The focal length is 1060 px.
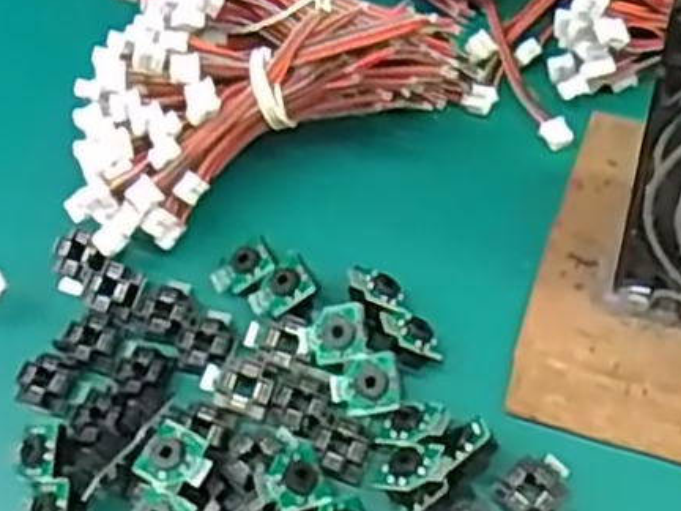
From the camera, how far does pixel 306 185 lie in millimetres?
310

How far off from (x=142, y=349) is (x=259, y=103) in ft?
0.241

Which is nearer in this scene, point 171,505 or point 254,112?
point 171,505

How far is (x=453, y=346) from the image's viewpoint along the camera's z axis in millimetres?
285

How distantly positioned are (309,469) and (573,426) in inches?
2.64

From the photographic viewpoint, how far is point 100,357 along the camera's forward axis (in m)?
0.293

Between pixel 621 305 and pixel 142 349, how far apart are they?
12.9 centimetres

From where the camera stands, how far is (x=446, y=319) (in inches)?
11.38

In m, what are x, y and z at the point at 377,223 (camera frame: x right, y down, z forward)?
(0.011, -0.009, 0.304)

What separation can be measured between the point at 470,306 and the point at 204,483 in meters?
0.084

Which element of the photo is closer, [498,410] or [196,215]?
[498,410]

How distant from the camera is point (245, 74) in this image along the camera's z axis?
0.968ft

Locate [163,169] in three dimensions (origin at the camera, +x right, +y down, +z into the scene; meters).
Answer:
(-0.048, -0.023, 0.289)

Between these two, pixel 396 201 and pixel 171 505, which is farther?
pixel 396 201

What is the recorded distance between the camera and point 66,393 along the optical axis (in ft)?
0.948

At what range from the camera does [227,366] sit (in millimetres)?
284

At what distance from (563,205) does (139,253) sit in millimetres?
122

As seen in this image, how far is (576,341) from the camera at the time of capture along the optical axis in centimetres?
27.9

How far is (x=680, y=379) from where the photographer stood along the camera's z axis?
27.1cm

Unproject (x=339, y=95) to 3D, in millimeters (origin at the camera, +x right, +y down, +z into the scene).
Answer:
(0, -45, 295)

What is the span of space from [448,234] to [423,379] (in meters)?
0.044
